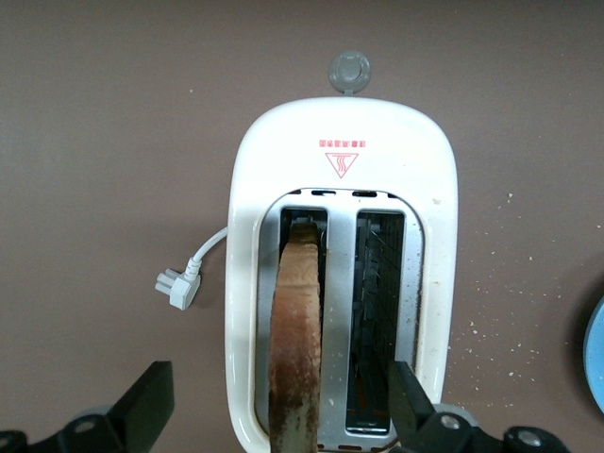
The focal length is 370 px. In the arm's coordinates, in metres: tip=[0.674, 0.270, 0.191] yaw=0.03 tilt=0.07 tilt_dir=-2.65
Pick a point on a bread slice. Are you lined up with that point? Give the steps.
Bread slice: pixel (294, 365)
Spot straight below the gripper: (282, 368)
Error right in the image ≈ 0.010 m
Error up in the image ≈ 0.020 m
Image right, in the arm's axes = (cos(yaw), sin(yaw)) = (cos(0.03), sin(0.03)) = (1.000, 0.030)
Image up, in the arm's axes = (-sin(yaw), cos(yaw)) = (-0.030, 1.000)
Move = error right × image right + error up × image up = 0.010 × (1.000, 0.030) + 0.020 × (-0.030, 1.000) = (0.009, 0.020) m
New position = tip + move = (0.674, 0.270) + (0.009, 0.020) = (0.683, 0.290) m
Length of the move = √(0.009² + 0.020²) = 0.022 m
Lined up (within 0.02 m)? 0.022 ≥ 0.02, so no
